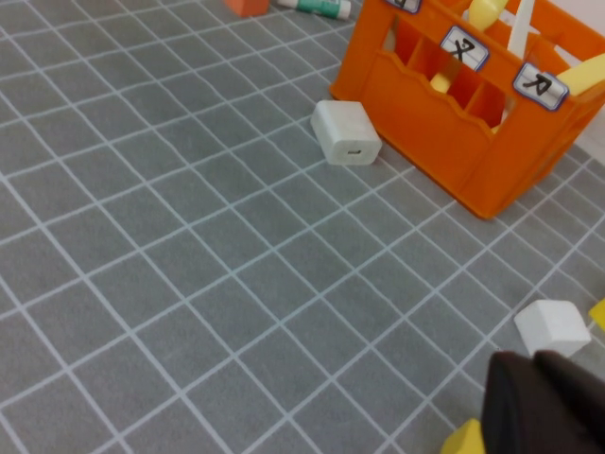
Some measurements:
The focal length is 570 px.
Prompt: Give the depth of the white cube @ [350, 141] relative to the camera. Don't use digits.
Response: forty-eight centimetres

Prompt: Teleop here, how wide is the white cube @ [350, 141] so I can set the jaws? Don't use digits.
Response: five centimetres

